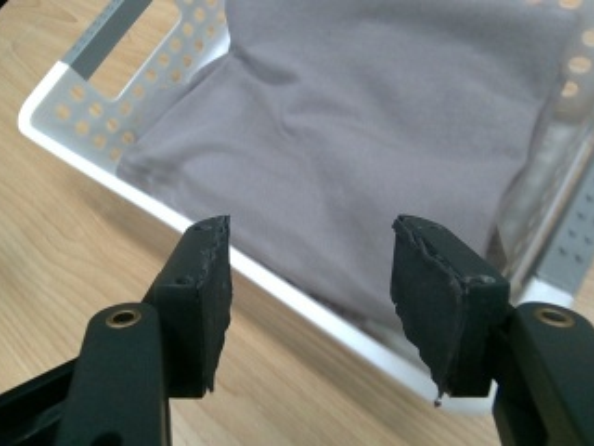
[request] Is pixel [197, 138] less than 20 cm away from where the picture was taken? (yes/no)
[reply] No.
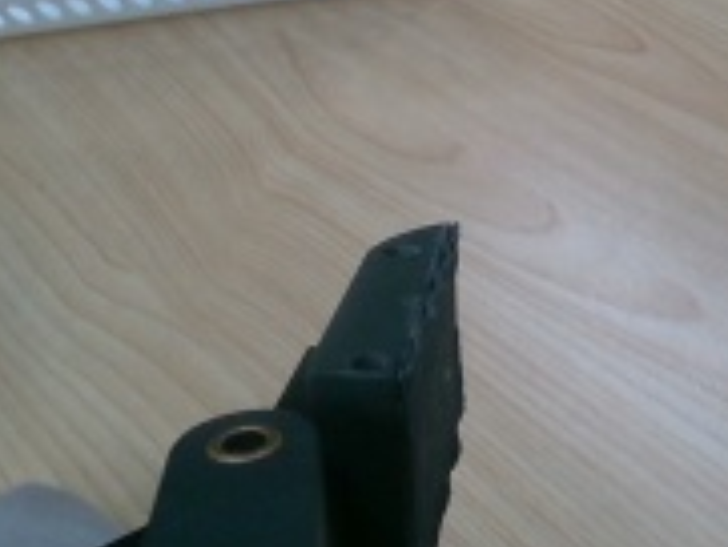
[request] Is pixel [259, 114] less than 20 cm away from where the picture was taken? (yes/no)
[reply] No.
